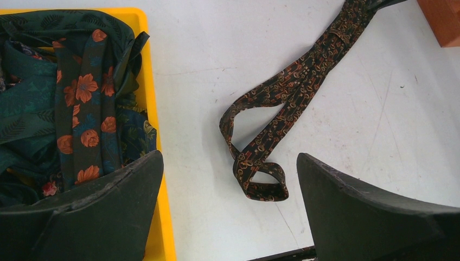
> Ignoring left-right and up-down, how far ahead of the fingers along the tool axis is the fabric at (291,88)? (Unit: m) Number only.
0.246
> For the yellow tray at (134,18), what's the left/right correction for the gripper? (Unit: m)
left 0.142
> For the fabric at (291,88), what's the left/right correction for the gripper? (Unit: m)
right 0.112
